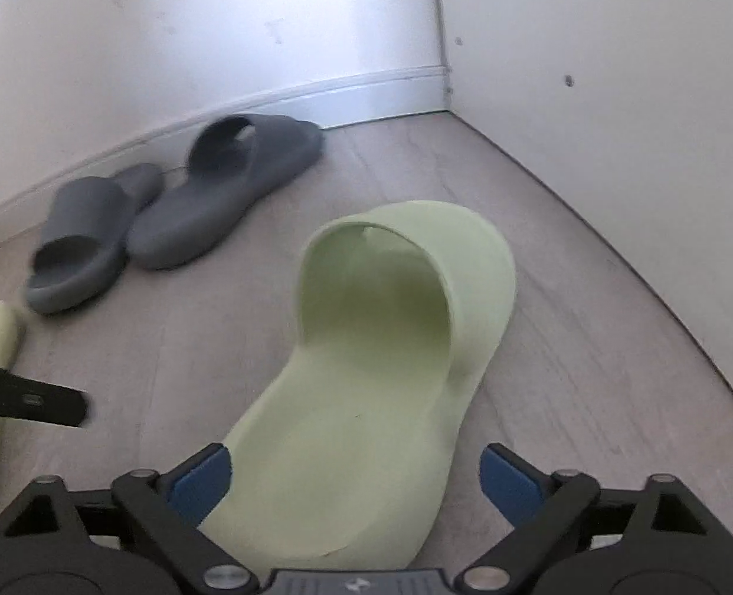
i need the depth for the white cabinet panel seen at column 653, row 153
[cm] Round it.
23

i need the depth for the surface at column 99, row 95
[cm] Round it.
44

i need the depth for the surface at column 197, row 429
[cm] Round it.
23

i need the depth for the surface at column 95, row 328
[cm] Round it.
31

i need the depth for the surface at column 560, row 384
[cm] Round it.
22

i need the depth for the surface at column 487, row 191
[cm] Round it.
38

